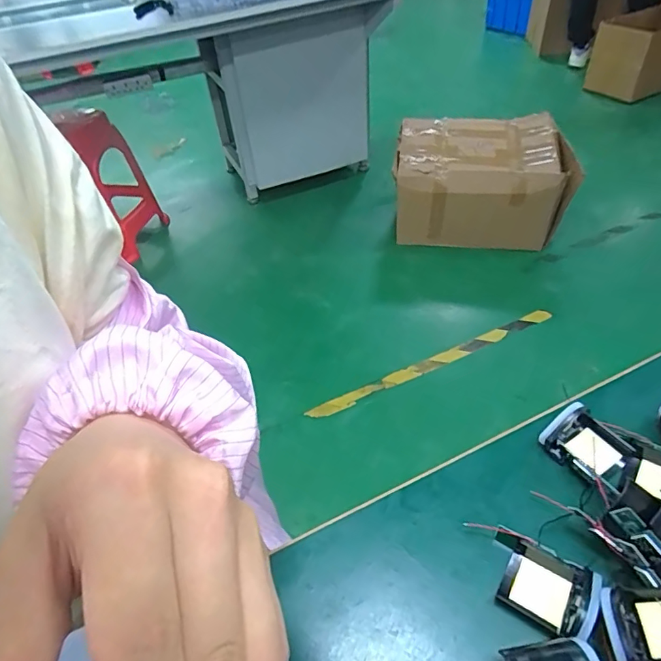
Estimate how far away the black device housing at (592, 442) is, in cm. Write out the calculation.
Edges: (553, 419), (625, 482)
Actual size ≈ 5.9 cm
Apparent size = √((625 - 553)² + (482 - 419)²) = 96 px
Focal length ≈ 470 px
Depth = focal length × actual size / apparent size = 470 × 5.9 / 96 = 28.9 cm
